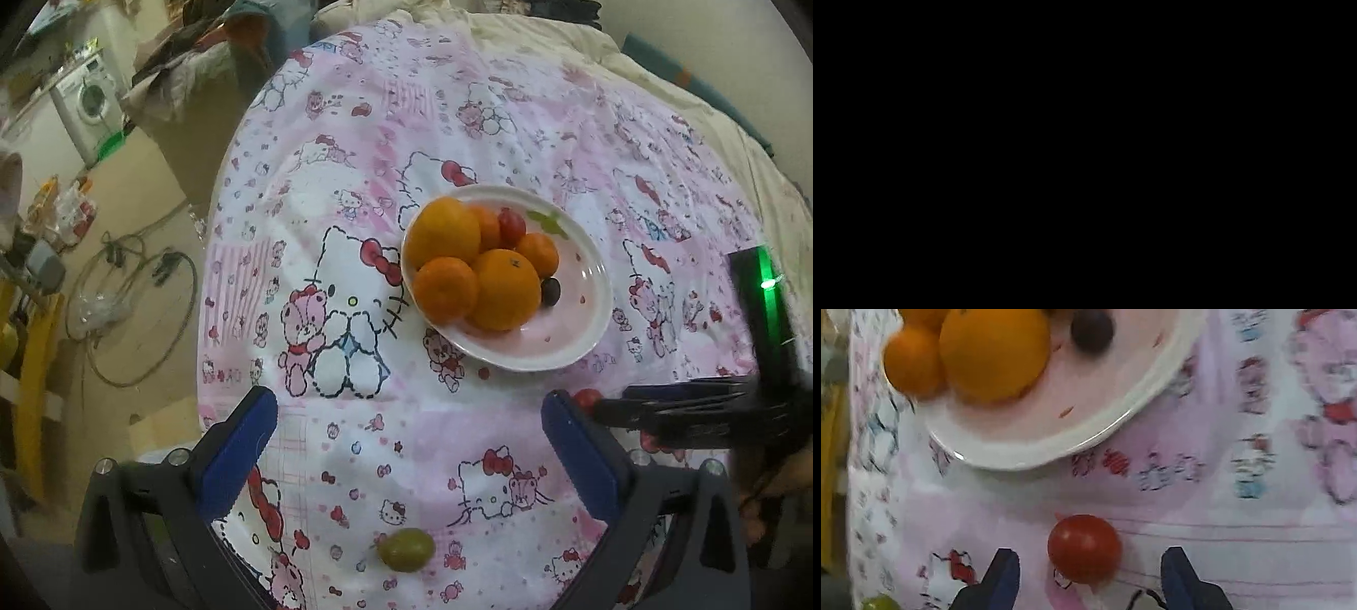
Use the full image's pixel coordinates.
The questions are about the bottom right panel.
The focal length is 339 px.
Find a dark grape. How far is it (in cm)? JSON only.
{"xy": [1091, 328], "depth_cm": 15.6}
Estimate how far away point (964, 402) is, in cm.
19.4
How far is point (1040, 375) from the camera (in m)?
0.182
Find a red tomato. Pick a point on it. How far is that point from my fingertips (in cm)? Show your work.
Where the fingertips would meet: pixel (1093, 564), depth ≈ 12.9 cm
Red tomato: pixel (1084, 548), depth ≈ 13.8 cm
Forward = object depth − fingertip depth = 13.8 − 12.9 = 0.9 cm
Right of the fingertips ≈ -0.4 cm
Down from the fingertips ≈ -0.4 cm
Straight-line distance = √(forward² + right² + down²) = √(0.9² + (-0.4)² + (-0.4)²) = 1.1 cm
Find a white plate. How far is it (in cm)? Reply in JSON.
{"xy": [1158, 369], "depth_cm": 13.0}
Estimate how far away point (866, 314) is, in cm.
30.0
